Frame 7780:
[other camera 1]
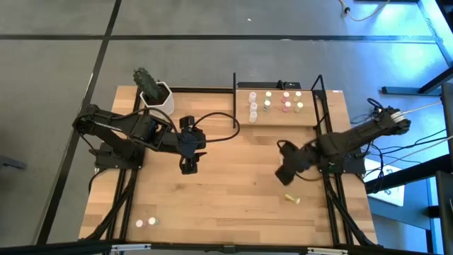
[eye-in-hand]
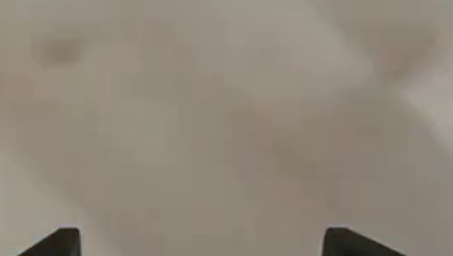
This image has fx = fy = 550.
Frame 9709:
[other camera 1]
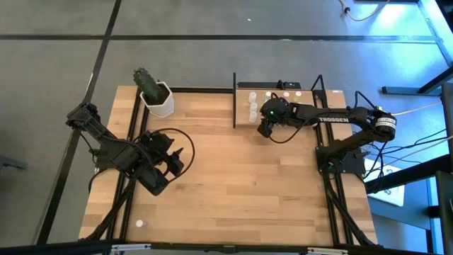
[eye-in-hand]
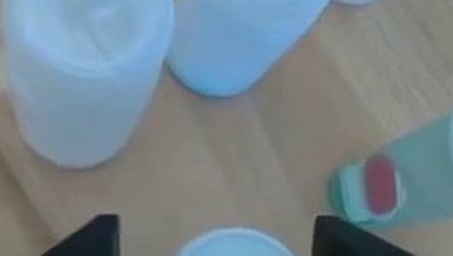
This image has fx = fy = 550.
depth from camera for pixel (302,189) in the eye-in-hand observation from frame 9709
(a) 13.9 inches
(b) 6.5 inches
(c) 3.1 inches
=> (b)
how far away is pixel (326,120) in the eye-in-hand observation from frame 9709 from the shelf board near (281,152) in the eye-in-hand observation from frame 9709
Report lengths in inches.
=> 0.7 inches
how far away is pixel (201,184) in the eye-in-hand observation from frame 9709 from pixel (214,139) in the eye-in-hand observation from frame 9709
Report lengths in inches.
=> 0.6 inches
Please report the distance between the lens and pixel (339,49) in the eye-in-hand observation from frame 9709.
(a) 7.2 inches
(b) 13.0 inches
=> (a)
